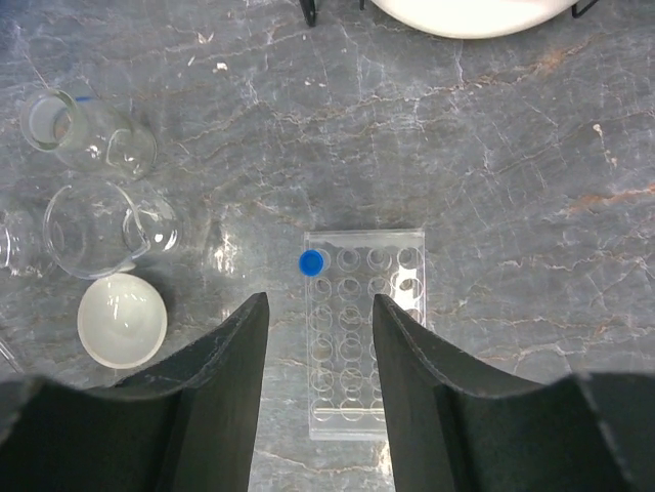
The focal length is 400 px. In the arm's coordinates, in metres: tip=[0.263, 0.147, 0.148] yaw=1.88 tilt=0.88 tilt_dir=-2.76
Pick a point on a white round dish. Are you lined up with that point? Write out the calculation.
White round dish: pixel (121, 313)
Going straight down, the gripper lands at: (339, 279)
Error right in the picture: about -0.154 m
Error up in the picture: about -0.022 m
Picture right, in the arm's axes = (cos(yaw), sin(yaw)) = (cos(1.88), sin(1.88)) = (-0.304, 0.953)
Picture up, in the arm's axes = (-sin(yaw), cos(yaw)) = (-0.953, -0.304)
Move = error right * picture right + error up * picture up = -0.154 * (-0.304, 0.953) + (-0.022) * (-0.953, -0.304) = (0.068, -0.140) m
New position = tip + move = (0.263, 0.147) + (0.068, -0.140) = (0.331, 0.007) m
Length of the move = sqrt(0.068^2 + (-0.140)^2) = 0.156 m
Lined up (within 0.02 m)? 0.156 >= 0.02, so no
